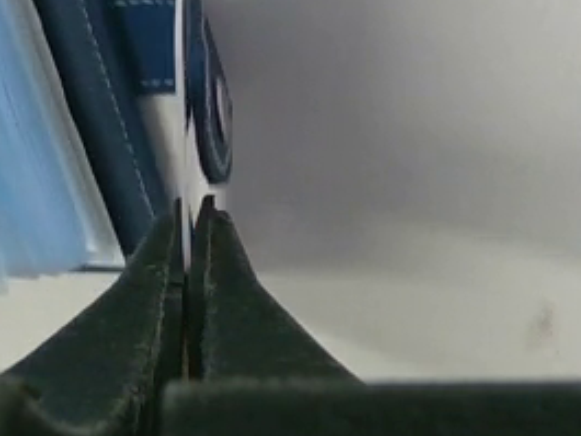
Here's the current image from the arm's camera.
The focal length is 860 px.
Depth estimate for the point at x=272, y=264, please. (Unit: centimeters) 18.0
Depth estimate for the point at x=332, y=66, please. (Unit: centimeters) 15.2
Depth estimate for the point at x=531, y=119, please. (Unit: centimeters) 14.7
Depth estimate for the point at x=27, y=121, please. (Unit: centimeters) 16.7
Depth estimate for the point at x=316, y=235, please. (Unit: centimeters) 17.3
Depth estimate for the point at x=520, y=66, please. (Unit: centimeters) 14.2
